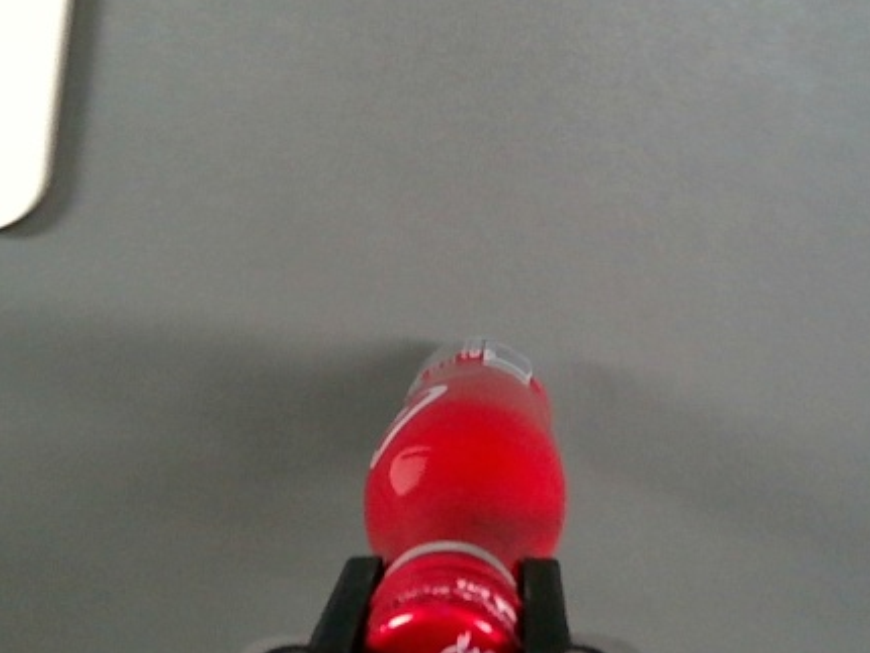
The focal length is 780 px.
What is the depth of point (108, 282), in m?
0.372
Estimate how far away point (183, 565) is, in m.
0.399
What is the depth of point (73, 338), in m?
0.377
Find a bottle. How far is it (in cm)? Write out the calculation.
Pixel: (466, 494)
Opposite edges: (372, 540), (556, 545)
Size in the image = √((556 − 372)² + (545 − 540)²) = 184 px
True size ≈ 4.0 cm
Distance from the camera = focal length × true size / size in the image = 780 × 4.0 / 184 = 17.0 cm
